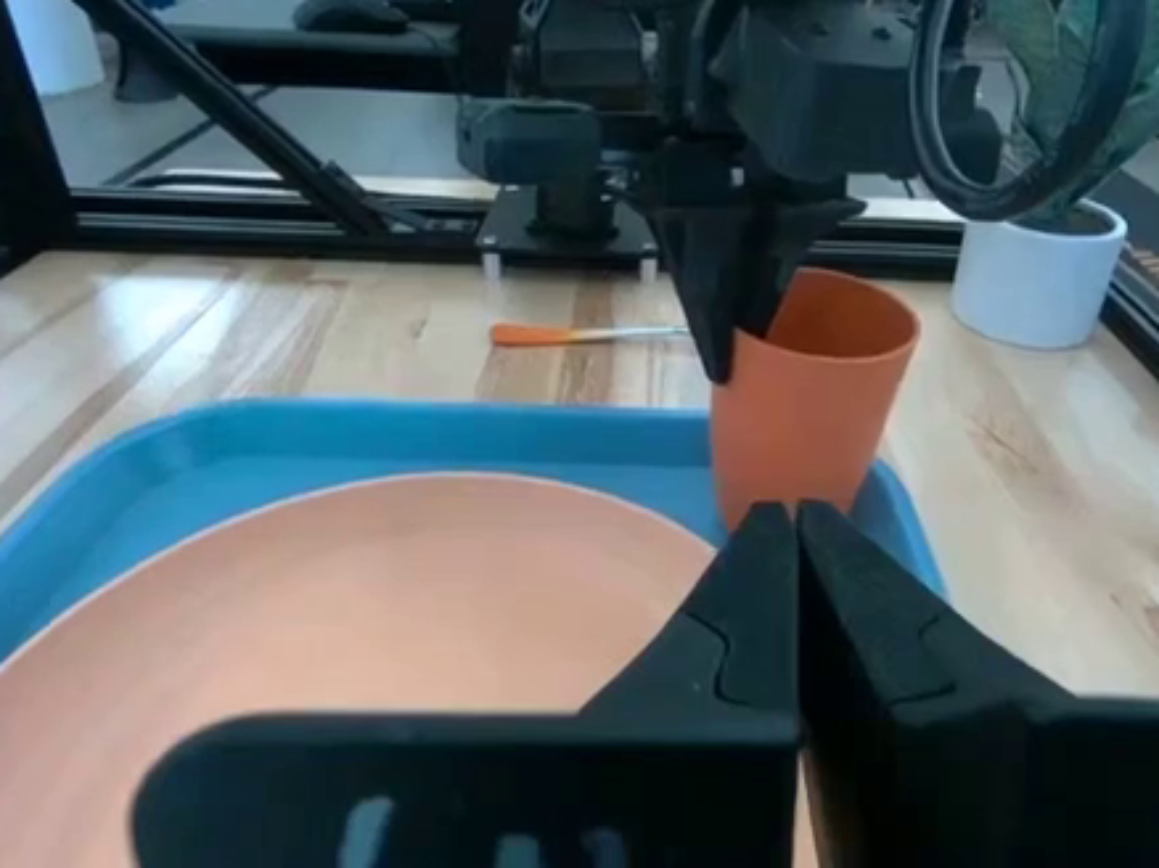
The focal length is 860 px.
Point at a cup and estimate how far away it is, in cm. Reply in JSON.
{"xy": [800, 408], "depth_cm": 31.9}
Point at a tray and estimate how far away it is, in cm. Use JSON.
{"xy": [213, 461], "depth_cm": 40.0}
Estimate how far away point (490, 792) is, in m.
0.036
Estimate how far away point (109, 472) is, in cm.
36.2
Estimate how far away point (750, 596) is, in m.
0.078
